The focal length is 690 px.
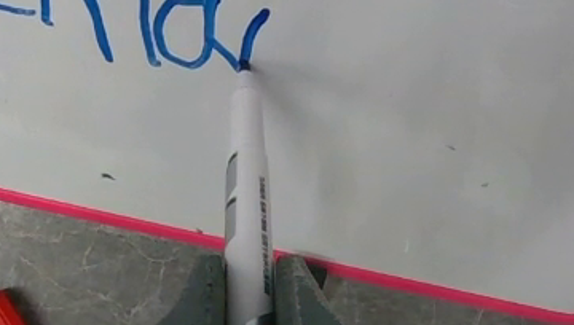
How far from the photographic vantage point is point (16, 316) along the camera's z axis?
0.26m

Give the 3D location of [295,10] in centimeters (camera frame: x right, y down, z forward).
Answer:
(0.2, -3.8, 17.3)

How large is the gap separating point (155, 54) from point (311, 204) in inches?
2.74

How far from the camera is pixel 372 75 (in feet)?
0.60

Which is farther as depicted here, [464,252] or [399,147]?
[464,252]

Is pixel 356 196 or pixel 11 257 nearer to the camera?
pixel 356 196

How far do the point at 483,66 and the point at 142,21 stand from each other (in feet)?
0.29

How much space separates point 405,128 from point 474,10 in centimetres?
4.0

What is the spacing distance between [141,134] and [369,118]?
7.0cm

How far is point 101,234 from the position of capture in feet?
0.89

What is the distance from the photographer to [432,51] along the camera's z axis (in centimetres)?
17.5

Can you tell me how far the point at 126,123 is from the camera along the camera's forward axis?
210 mm

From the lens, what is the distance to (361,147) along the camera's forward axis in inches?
7.93

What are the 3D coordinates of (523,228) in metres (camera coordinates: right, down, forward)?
(0.073, 0.021, 0.214)

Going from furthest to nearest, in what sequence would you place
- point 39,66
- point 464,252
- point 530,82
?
point 464,252 > point 39,66 > point 530,82

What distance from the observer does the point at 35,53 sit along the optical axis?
0.20 m

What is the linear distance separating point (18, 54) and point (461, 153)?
0.427 ft

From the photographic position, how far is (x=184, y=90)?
0.20m

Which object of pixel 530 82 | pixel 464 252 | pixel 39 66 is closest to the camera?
pixel 530 82

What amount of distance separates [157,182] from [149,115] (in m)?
0.03

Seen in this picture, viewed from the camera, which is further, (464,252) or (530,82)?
(464,252)

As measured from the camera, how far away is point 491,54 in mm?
174

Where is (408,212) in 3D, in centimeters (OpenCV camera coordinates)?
(3.8, 1.6, 21.7)
